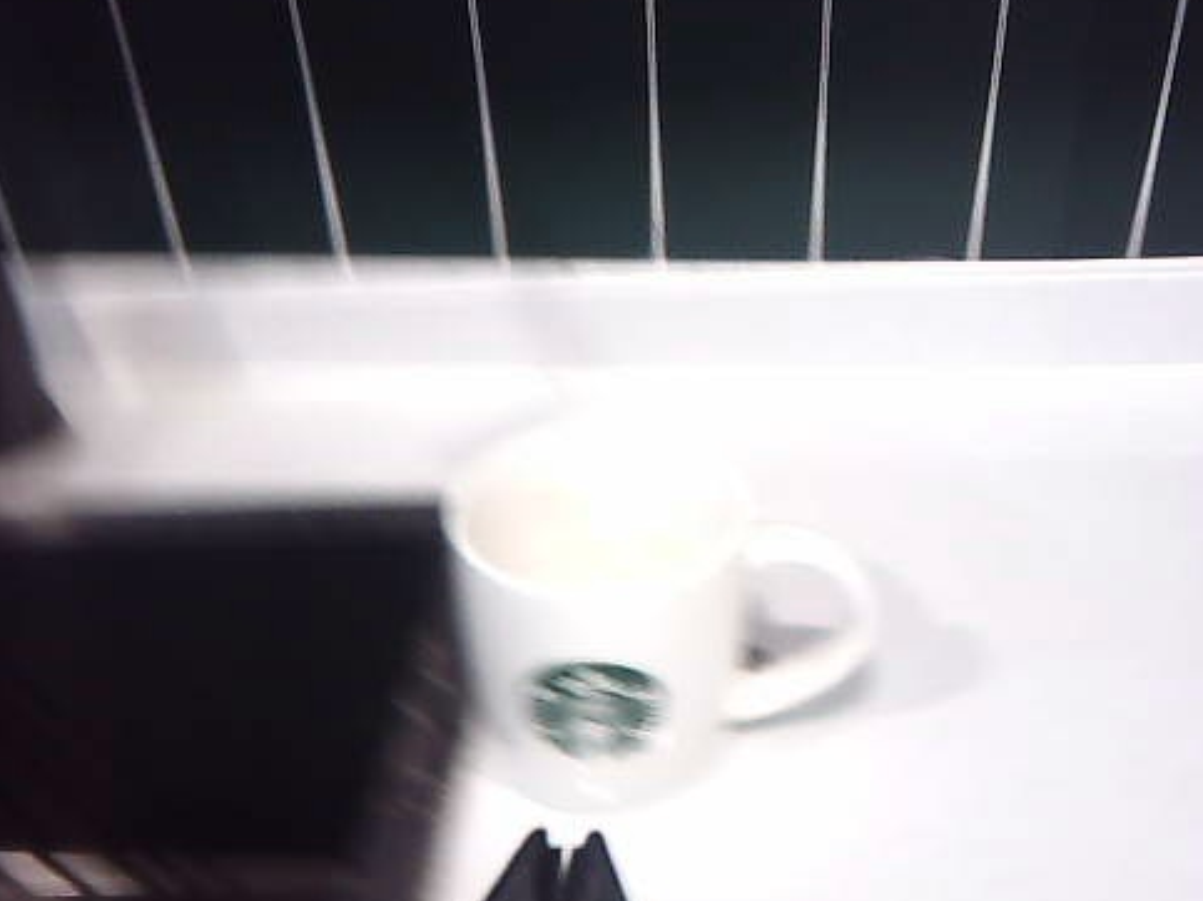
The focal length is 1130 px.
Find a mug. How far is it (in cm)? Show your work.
Pixel: (611, 546)
Edges: (536, 429), (721, 731)
Size in pixels = √((721 − 536)² + (731 − 429)²) = 354 px
Real size ≈ 10.8 cm
Distance = focal length × real size / size in pixels = 1130 × 10.8 / 354 = 34.5 cm
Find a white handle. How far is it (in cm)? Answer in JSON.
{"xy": [778, 688], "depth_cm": 35.9}
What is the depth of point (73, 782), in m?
0.348
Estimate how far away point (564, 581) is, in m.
0.367
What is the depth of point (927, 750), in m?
0.366
